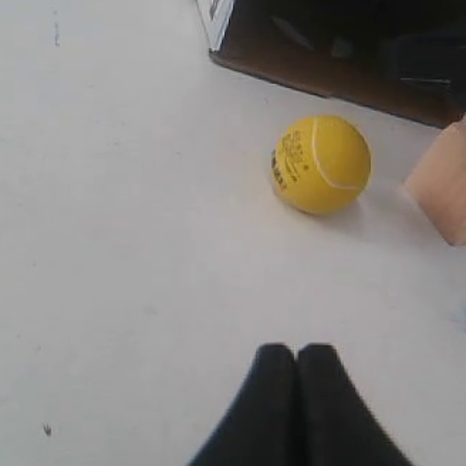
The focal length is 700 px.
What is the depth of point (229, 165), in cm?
41.9
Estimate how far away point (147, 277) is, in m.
0.320
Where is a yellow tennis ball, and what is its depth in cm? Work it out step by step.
Pixel: (320, 161)
Edge pixels: (285, 201), (356, 130)
Span in the image = √((356 - 285)² + (201 - 130)²) = 100 px
Physical span ≈ 5.8 cm
Distance = focal length × physical span / span in the image = 700 × 5.8 / 100 = 40.6 cm
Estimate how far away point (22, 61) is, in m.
0.400
